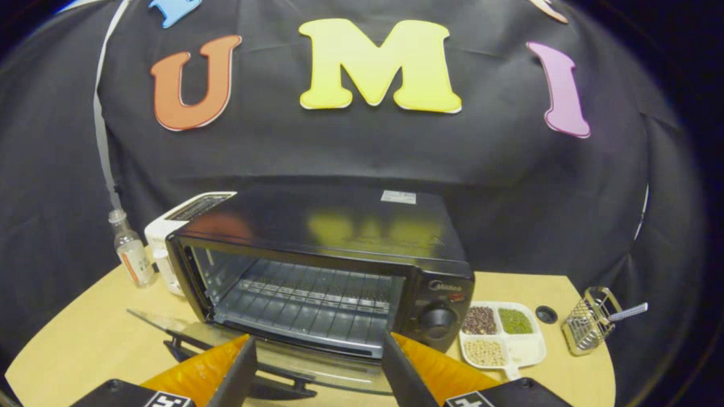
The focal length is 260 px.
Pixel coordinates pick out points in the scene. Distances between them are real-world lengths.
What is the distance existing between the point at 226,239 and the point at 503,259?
653 millimetres

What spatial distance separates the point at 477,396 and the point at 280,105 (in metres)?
0.64

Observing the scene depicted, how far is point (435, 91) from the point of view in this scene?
0.52 metres

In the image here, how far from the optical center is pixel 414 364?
0.325ft

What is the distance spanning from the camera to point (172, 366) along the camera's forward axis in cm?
22.4

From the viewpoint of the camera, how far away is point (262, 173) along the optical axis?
0.59 metres

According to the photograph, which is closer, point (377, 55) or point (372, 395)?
point (372, 395)

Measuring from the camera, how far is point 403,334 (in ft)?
0.77

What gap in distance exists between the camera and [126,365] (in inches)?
7.34

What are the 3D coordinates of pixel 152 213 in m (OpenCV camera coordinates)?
(-0.673, 0.008, 0.644)

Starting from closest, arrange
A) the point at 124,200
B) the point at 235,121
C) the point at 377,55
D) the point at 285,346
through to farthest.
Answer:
the point at 285,346 < the point at 377,55 < the point at 235,121 < the point at 124,200

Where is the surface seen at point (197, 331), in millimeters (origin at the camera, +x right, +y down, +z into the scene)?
(-264, 233, 308)

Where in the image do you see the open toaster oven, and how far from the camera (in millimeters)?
(323, 276), 425 millimeters

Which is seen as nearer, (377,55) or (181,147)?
(377,55)

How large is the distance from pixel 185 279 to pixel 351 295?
9.73 inches

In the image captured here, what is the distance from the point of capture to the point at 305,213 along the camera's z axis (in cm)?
31.4

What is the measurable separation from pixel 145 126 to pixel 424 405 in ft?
3.04

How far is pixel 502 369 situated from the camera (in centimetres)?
25.4

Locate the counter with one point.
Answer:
(65, 348)
